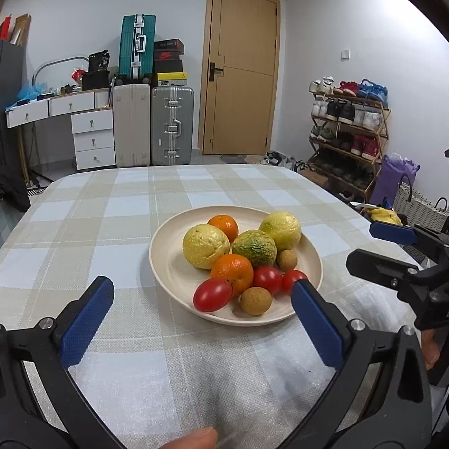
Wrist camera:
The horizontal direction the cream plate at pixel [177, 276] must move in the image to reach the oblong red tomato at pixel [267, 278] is right.
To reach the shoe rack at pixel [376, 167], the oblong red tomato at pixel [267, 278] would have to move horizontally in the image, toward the right.
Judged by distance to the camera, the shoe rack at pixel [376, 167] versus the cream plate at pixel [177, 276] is farther.
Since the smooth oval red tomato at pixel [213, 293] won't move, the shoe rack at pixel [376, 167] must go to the left in the image to meet it.
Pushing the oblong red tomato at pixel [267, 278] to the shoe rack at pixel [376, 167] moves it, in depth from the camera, farther
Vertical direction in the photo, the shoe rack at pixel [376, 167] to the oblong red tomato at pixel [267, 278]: down.
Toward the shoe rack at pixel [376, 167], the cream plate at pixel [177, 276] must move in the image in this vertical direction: up.
